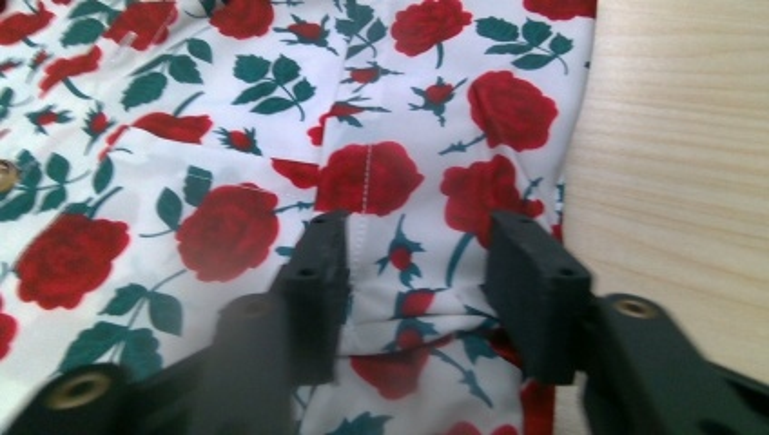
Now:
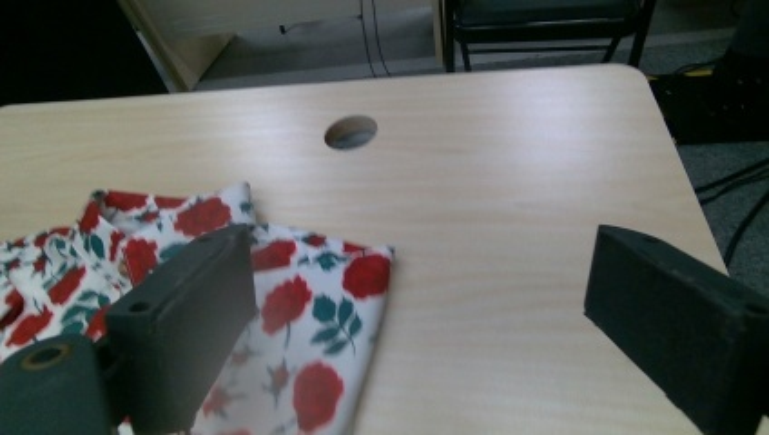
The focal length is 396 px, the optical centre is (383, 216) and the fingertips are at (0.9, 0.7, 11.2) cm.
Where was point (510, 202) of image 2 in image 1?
out of view
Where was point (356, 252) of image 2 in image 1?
out of view
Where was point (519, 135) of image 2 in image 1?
out of view
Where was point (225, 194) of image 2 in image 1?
out of view
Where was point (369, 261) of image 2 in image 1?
out of view
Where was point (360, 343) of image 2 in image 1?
[573, 63]
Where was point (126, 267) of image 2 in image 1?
out of view
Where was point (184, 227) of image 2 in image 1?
out of view
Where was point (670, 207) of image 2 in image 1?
out of view
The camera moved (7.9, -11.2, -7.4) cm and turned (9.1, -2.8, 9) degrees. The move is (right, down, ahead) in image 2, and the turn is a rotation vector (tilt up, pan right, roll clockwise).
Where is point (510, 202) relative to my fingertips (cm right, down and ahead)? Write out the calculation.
In image 1: out of view, so can't triangulate
Depth ≈ 27.2 cm
Right of the camera = (x − centre x) × depth / focal length = (510 − 383) × 27.2 / 396 = 8.7 cm
Down from the camera = (y − centre y) × depth / focal length = (202 − 216) × 27.2 / 396 = -1.0 cm
From the fingertips = (right, down, depth) − fingertips = (8.7, -1.0, 27.2) − (0.9, 0.7, 11.2) = (7.8, -1.7, 16.0) cm
Between the fingers? no
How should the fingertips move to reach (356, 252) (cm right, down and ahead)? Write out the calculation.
In image 1: out of view, so can't triangulate
Depth ≈ 25.8 cm
Right of the camera = (x − centre x) × depth / focal length = (356 − 383) × 25.8 / 396 = -1.8 cm
Down from the camera = (y − centre y) × depth / focal length = (252 − 216) × 25.8 / 396 = 2.3 cm
From the fingertips = (right, down, depth) − fingertips = (-1.8, 2.3, 25.8) − (0.9, 0.7, 11.2) = (-2.7, 1.6, 14.6) cm
Between the fingers? no
